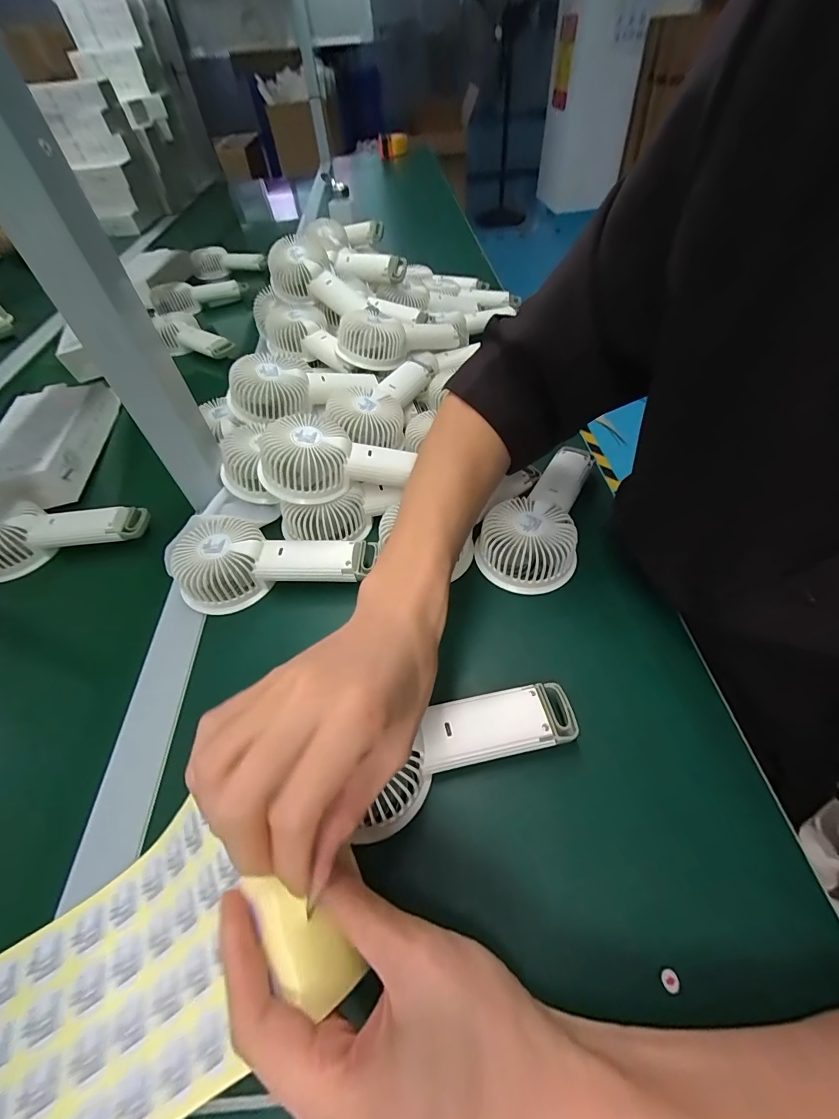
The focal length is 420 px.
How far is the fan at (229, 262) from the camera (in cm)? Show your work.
Edges: (194, 270), (265, 256)
Real size ≈ 16.1 cm
Size in the image = sqrt((265 - 194)^2 + (270 - 256)^2) = 72 px
Depth = focal length * real size / size in the image = 420 * 16.1 / 72 = 93.9 cm
